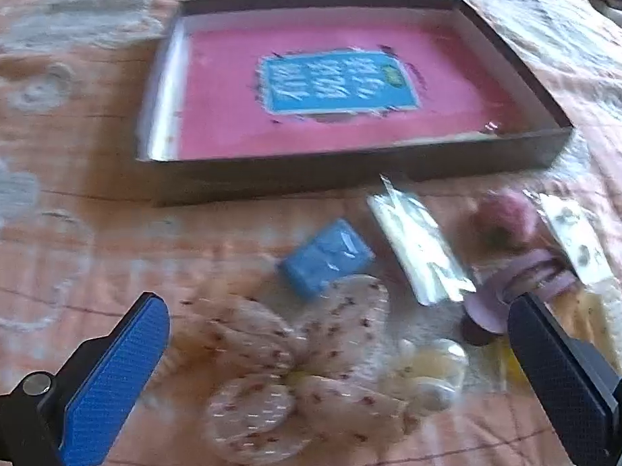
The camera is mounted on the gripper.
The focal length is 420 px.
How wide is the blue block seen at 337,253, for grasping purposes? About 0.9 in
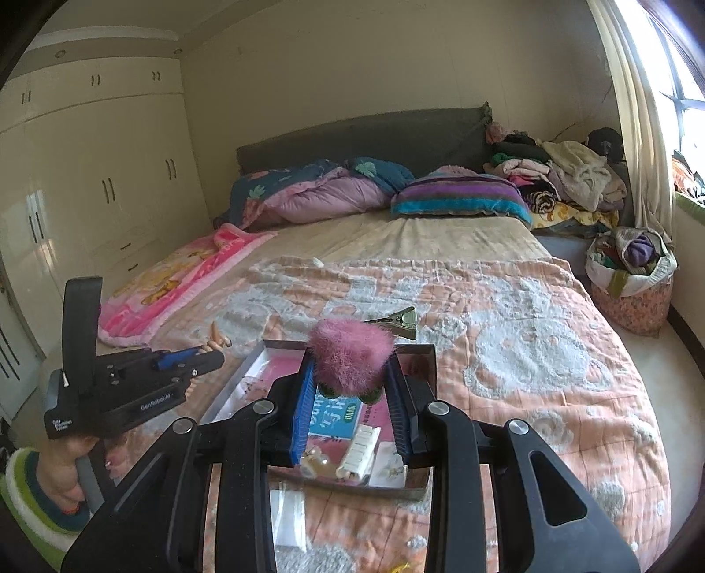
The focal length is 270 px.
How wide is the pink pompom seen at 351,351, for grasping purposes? About 1.4 in
